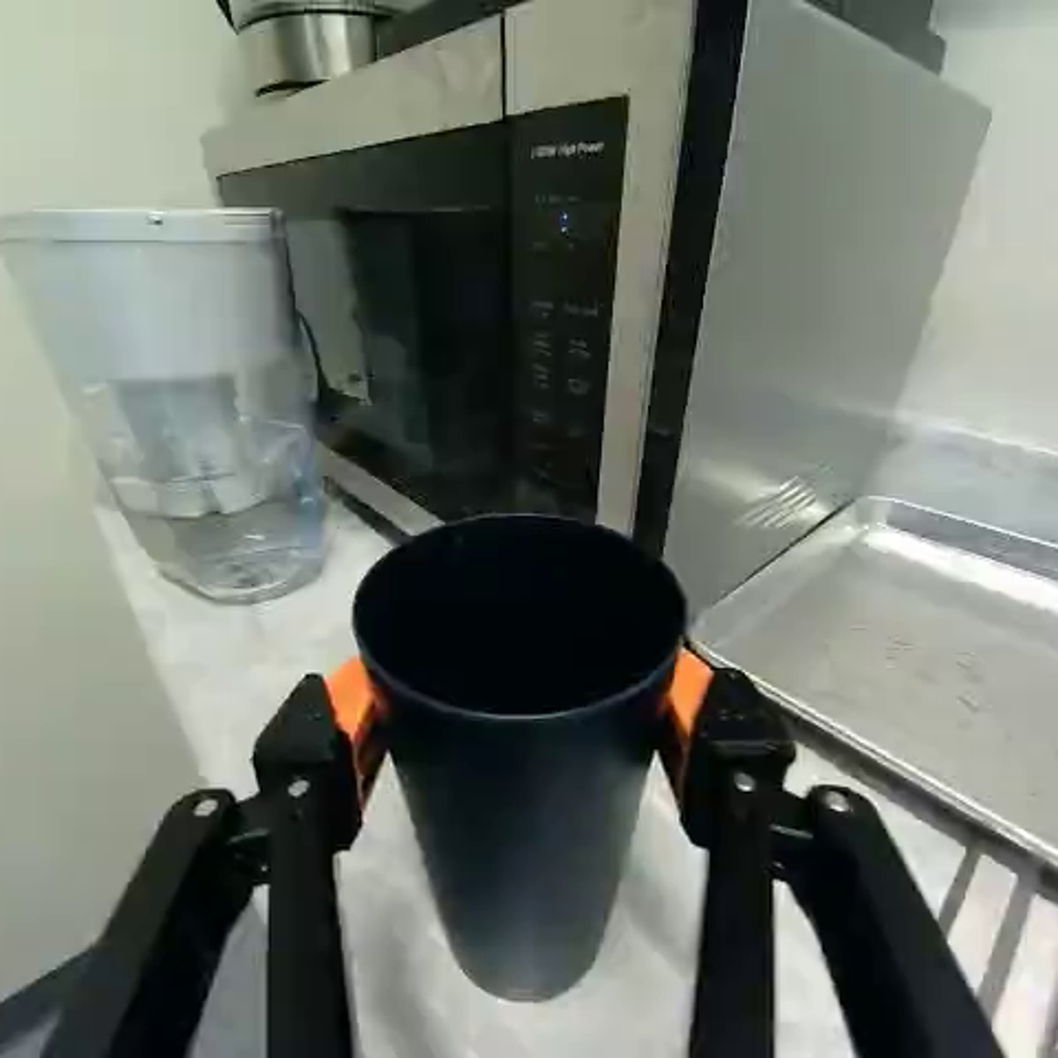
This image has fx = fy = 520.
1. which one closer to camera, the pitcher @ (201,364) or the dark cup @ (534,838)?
It's the dark cup.
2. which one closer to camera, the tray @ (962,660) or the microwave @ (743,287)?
It's the microwave.
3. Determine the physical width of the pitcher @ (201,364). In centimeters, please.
About 15.4 centimeters across.
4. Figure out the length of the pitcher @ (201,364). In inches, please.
10.0 inches, roughly.
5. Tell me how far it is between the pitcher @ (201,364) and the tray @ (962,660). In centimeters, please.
I get 51.9 centimeters.
